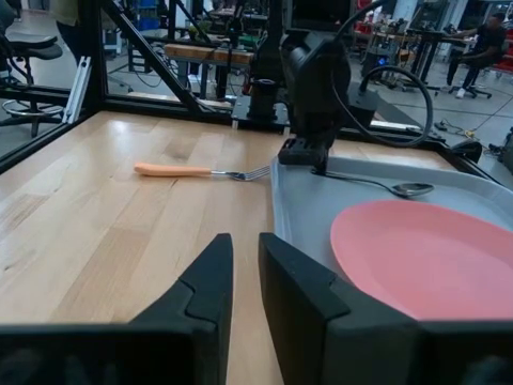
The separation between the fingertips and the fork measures 15 in.
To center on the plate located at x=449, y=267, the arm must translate right.
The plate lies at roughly 14 in from the camera.
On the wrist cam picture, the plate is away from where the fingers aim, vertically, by 5 in down.
